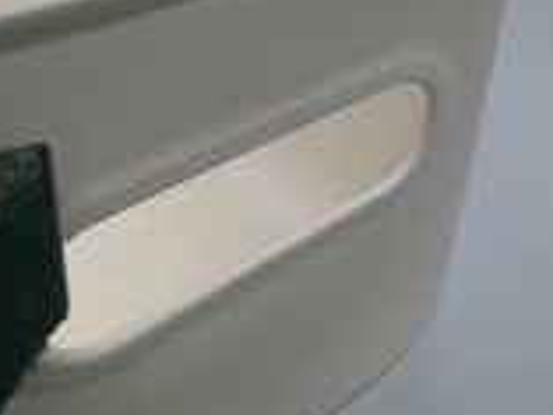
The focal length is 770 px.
**Which object lies further away from the lens, the surface at (93, 381) or the surface at (427, 353)?**
surface at (427, 353)

**Work out how far the surface at (516, 254) is from the camera's viewpoint. In centimetres, please. A rough figure will do. Leave out the unit.**
27

**Tell me the distance from the camera to the surface at (325, 318). In centimetres, please. A rough figure will do. Leave out the unit.**
18

**Say which is nearer to the lens: the surface at (241, 184) or the surface at (89, 40).**
surface at (89, 40)

**what is distance between the surface at (325, 318) and the surface at (93, 381)
In centimetres, please. A rough figure will do. Leave out the unit.**
6

**is the surface at (459, 110) further away than 10 cm from cam**
Yes.

